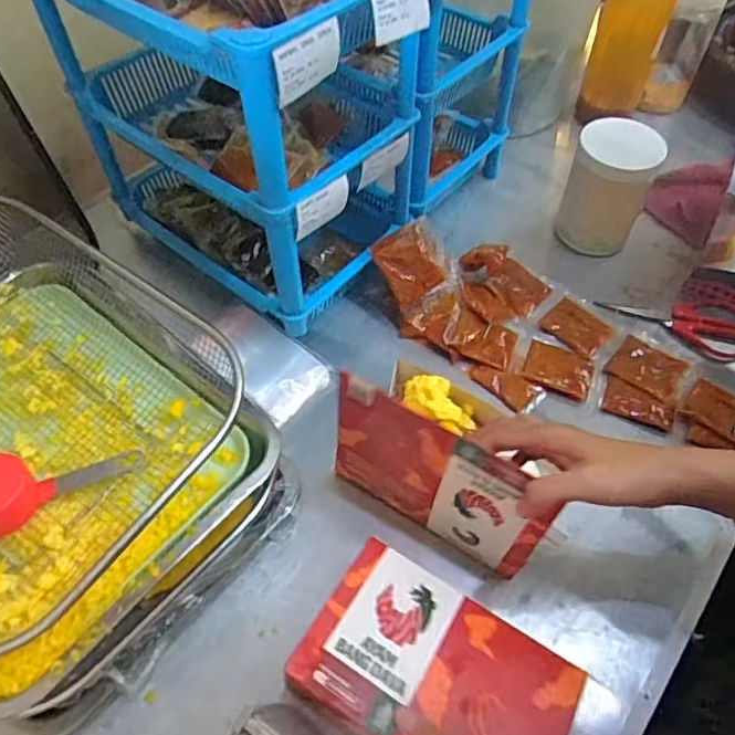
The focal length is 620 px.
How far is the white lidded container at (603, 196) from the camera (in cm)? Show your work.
Endpoints: (635, 120), (574, 252)
Real size ≈ 16.7 cm
Apparent size = √((635 − 574)² + (252 − 120)²) = 145 px
Depth = focal length × real size ÷ apparent size = 620 × 16.7 ÷ 145 = 71.4 cm
